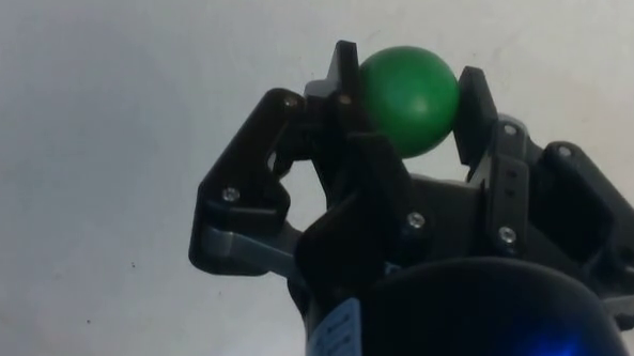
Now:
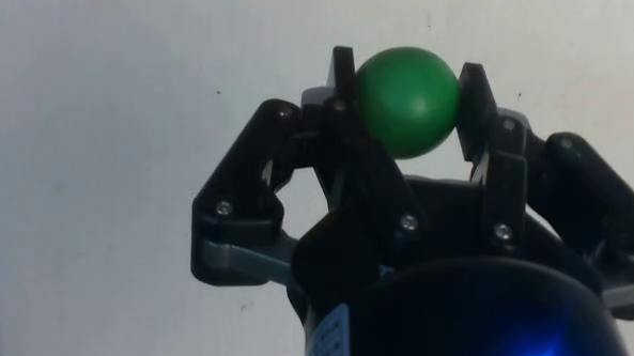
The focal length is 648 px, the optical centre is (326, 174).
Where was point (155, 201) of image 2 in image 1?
[137, 43]
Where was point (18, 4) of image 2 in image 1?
out of view
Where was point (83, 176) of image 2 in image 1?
[55, 3]
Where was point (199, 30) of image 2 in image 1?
out of view
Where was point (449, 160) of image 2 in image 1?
[475, 24]
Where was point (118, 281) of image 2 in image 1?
[88, 140]
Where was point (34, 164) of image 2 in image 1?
out of view
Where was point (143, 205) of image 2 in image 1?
[123, 47]
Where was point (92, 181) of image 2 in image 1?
[65, 9]
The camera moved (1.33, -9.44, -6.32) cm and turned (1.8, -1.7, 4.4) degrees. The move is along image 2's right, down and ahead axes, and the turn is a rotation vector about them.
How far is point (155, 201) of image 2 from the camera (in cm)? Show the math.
Same point in image 1: (137, 43)
Lens distortion: small
With the camera's turn undone = (137, 43) rotated by (-1.8, 1.7, -4.4) degrees = (150, 79)
Parallax in y = 79 − 201 = -122 px
Pixels from centre = 79 − 174 = -95 px
Depth = (focal length × move down − pixels from centre × move ahead) / parallax = (648 × (-9.44) − (-95) × (-6.32)) / (-122) = (-6117.12 − 600.4) / (-122) = -6717.52 / (-122) = 55.1 cm
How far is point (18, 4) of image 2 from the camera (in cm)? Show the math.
Same point in image 1: out of view, so can't triangulate
Estimated depth ≈ 46.5 cm
